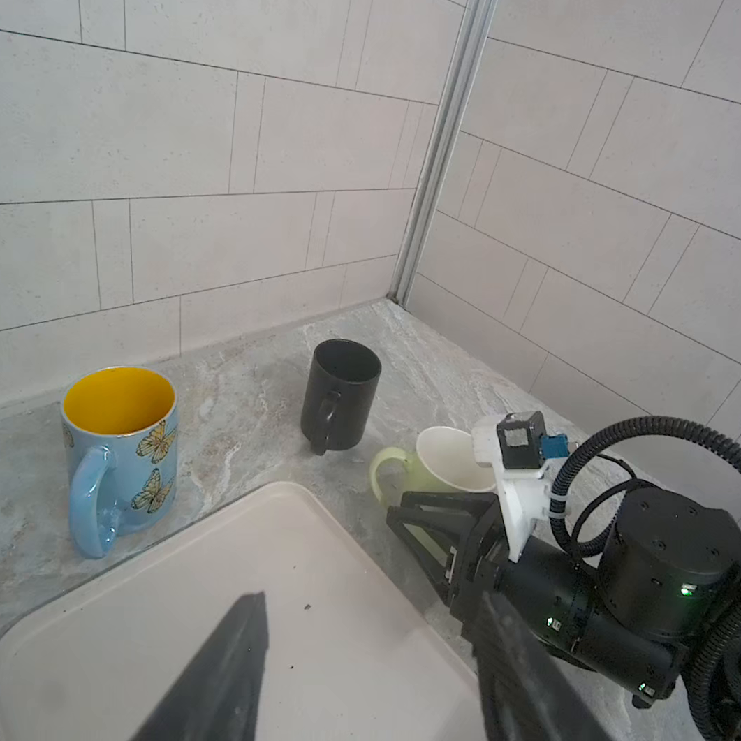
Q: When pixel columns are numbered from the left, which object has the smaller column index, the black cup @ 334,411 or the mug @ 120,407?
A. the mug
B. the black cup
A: A
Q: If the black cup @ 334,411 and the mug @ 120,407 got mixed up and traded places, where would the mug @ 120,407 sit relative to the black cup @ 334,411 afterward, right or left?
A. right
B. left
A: A
